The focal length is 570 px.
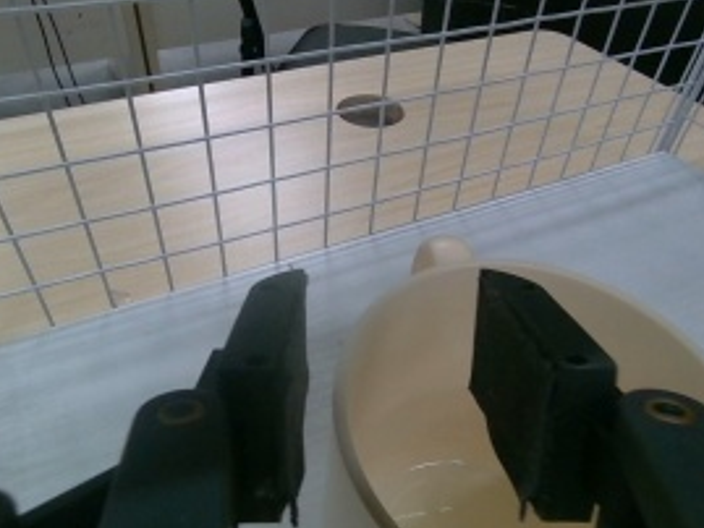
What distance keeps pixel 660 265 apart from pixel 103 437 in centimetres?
26.3

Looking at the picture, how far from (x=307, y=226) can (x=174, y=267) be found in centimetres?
7.2

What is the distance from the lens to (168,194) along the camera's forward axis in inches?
12.78

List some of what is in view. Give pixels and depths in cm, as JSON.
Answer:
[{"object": "mug", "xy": [412, 492], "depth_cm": 17.9}]

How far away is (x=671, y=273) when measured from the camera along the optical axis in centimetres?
27.9

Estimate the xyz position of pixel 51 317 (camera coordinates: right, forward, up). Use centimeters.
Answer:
(-12.7, 23.4, -2.3)

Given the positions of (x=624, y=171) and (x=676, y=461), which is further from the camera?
(x=624, y=171)

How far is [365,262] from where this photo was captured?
270mm

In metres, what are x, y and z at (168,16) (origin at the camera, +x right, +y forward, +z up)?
(-0.511, 1.576, 0.688)

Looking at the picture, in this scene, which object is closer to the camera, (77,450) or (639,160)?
(77,450)

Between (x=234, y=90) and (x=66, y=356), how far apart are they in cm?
26.9

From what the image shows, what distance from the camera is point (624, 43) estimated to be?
0.700 metres

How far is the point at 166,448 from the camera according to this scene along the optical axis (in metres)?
0.061

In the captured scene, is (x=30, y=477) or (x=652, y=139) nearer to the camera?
(x=30, y=477)

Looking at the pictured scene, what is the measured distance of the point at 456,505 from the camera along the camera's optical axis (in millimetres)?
182

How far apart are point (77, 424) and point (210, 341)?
58 mm

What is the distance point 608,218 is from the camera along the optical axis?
12.13 inches

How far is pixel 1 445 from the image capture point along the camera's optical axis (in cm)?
19.1
